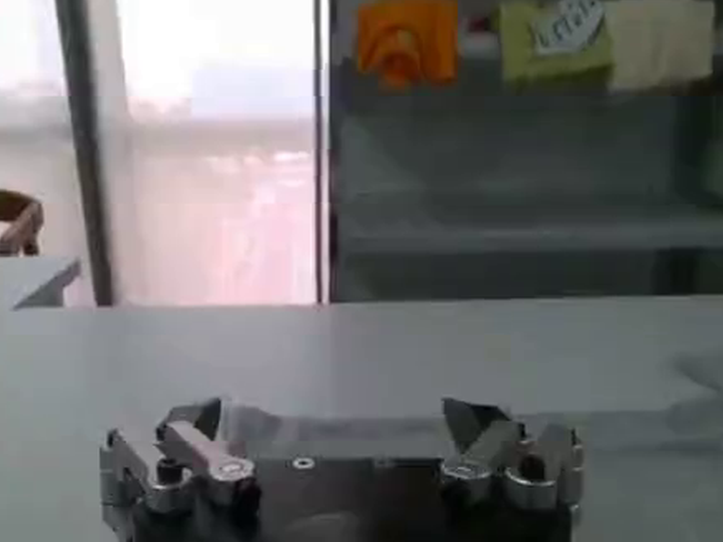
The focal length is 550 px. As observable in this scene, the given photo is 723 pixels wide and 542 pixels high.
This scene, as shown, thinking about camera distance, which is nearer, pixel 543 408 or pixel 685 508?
pixel 685 508

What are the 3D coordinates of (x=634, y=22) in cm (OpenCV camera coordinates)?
(48.5, -44.7, 104.1)

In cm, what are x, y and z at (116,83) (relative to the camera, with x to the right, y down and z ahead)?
(-71.5, -54.8, 152.7)

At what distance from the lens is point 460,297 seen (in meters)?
1.530

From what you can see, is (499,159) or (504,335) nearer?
(504,335)

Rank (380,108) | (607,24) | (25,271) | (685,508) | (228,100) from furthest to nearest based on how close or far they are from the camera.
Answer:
(228,100) > (380,108) > (607,24) > (25,271) > (685,508)

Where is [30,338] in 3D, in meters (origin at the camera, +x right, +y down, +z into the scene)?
(-0.299, 0.061, 0.462)

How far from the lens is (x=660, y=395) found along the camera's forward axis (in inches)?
15.91

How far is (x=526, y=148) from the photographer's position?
57.60 inches

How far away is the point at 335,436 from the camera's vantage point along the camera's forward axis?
1.114 ft

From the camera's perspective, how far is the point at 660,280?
1569 millimetres

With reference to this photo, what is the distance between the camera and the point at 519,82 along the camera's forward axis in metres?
1.035

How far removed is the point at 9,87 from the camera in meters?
1.511

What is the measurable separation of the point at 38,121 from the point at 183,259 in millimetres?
594

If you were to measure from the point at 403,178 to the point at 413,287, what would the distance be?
0.294 meters

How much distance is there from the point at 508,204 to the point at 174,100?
974 mm

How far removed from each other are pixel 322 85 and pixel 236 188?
1.287 ft

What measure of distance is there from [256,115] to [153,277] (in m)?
0.610

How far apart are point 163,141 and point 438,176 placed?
810 mm

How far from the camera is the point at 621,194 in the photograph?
4.847 feet

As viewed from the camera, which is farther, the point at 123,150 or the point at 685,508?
the point at 123,150

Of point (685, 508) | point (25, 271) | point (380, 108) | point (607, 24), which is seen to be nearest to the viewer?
point (685, 508)

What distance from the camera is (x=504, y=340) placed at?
485 mm
